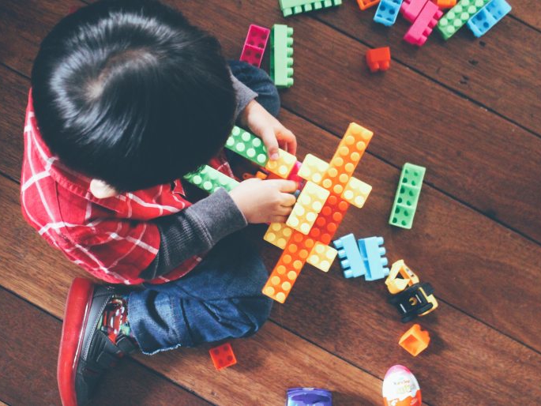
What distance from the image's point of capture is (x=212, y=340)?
782 mm

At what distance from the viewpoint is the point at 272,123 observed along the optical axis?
74 centimetres

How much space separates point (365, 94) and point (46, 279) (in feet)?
2.45

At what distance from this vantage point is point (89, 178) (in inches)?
18.2

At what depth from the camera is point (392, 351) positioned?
2.84 ft

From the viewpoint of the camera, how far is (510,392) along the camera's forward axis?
0.89m

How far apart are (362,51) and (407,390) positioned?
68 centimetres

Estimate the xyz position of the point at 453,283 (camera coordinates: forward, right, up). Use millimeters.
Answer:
(869, 370, -164)

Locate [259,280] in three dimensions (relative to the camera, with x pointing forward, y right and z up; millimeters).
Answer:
(767, -21, -144)

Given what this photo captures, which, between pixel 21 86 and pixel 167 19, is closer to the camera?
pixel 167 19

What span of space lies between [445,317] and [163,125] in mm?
730

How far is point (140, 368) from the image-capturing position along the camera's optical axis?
83 centimetres

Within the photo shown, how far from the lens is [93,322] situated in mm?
782

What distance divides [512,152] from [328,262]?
496 millimetres

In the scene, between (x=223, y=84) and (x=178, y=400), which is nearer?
(x=223, y=84)

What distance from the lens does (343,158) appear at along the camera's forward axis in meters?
0.62

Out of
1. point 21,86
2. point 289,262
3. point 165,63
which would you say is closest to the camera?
point 165,63

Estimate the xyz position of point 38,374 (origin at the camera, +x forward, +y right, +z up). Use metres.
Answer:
(0.81, -0.47, -0.35)

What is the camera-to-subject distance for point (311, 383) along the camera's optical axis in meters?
0.85

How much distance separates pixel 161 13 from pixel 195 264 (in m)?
0.43

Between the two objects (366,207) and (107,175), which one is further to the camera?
(366,207)

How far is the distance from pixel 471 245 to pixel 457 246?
1.1 inches

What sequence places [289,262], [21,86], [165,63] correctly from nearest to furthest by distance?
[165,63]
[289,262]
[21,86]
